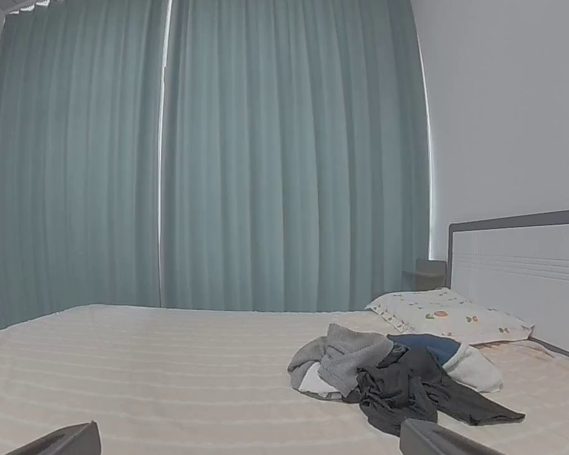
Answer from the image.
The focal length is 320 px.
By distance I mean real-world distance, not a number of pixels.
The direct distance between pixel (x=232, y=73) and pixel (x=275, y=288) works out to 1.41m.
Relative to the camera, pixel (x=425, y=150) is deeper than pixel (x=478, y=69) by 0.63m.
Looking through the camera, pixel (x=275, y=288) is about 1.95m away.
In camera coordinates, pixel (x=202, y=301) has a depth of 1.94m.
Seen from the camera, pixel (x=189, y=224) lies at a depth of 1.97m.
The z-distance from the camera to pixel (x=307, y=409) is 0.60m.
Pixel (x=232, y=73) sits 2.02m from the camera.
